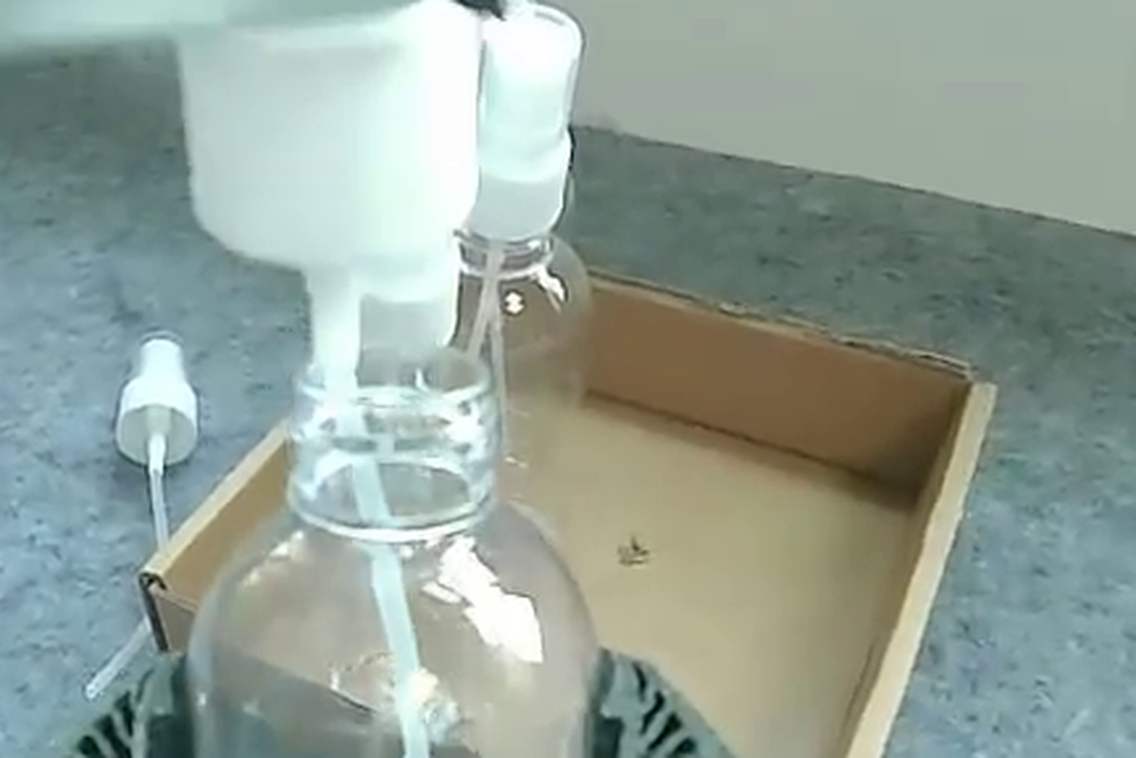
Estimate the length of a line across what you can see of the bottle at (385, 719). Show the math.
Real size: about 3.8 cm
Edges: (193, 719), (590, 719)
Size in the image = 590 - 193 = 397 px
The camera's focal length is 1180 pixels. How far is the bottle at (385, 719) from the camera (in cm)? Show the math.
Depth = focal length * real size / size in the image = 1180 * 3.8 / 397 = 11.3 cm
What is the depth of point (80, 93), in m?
0.527
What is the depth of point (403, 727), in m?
0.106
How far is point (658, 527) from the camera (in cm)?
31.9
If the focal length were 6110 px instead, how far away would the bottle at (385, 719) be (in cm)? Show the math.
Depth = focal length * real size / size in the image = 6110 * 3.8 / 397 = 58.5 cm
